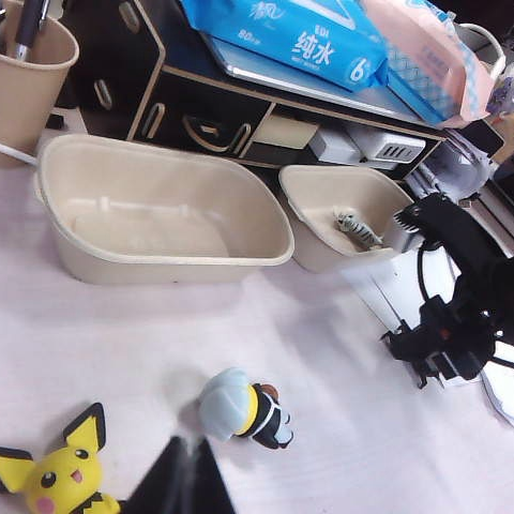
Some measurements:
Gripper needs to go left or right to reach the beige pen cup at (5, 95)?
Left.
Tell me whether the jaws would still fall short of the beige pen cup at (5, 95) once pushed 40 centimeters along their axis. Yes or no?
No.
